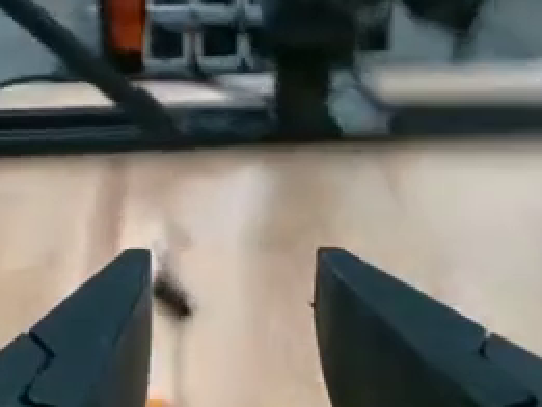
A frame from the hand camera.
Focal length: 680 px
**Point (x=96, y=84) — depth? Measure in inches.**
Approximately 23.9 inches

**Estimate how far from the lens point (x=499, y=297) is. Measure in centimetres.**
Approximately 49.6 centimetres

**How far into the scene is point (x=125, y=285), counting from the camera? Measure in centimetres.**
Approximately 8.8 centimetres

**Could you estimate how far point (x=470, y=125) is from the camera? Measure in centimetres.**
Approximately 69.1 centimetres

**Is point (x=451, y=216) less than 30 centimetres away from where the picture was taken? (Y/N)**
N

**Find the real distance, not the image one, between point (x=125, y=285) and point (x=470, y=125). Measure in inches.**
Approximately 25.4 inches

